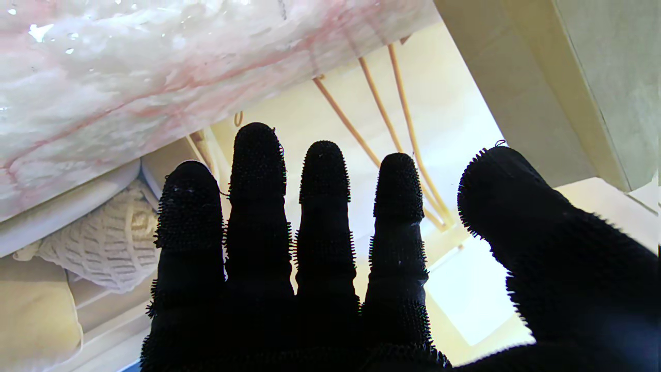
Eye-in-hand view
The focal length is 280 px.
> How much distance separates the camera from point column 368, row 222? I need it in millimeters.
564 millimeters.
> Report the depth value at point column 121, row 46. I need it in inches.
8 inches.
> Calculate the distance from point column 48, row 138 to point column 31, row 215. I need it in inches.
11 inches.
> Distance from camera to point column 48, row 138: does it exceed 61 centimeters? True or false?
False.
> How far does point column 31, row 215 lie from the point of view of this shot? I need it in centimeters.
44 centimeters.
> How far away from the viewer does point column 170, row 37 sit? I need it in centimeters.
22 centimeters.
